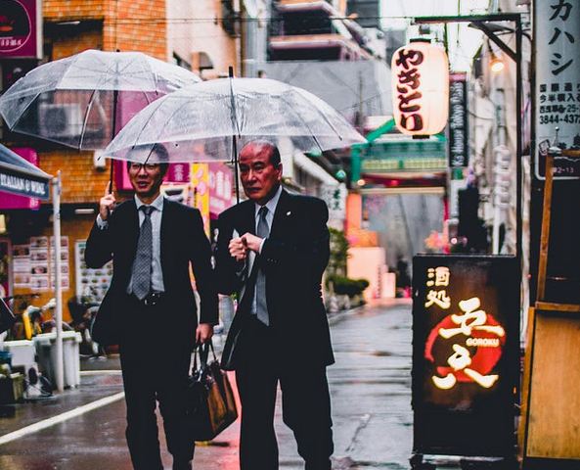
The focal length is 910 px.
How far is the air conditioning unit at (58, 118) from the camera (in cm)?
737.9
